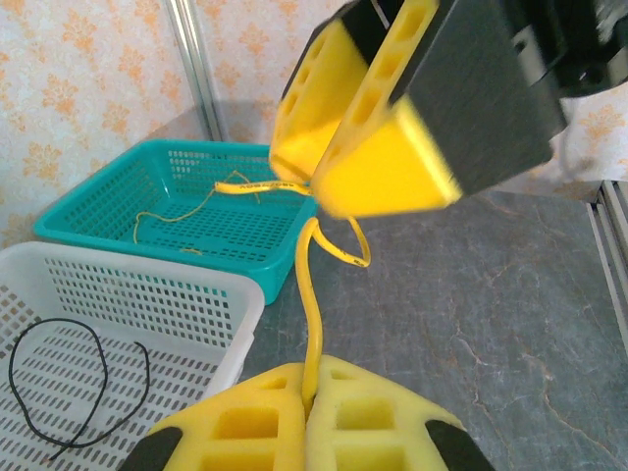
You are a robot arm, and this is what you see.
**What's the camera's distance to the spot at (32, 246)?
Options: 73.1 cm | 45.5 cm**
45.5 cm

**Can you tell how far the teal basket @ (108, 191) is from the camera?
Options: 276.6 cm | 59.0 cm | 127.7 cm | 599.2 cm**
59.0 cm

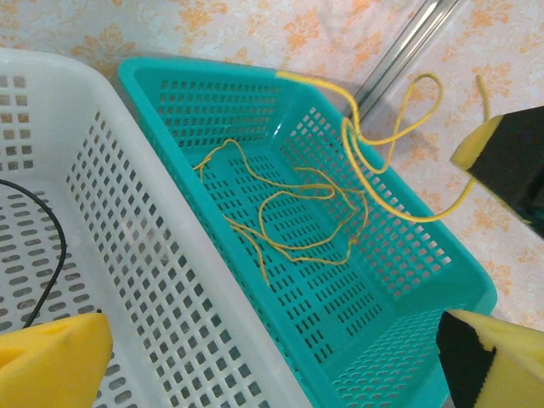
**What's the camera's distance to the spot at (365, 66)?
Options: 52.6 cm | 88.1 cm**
52.6 cm

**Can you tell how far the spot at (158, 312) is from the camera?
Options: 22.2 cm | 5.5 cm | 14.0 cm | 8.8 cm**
22.2 cm

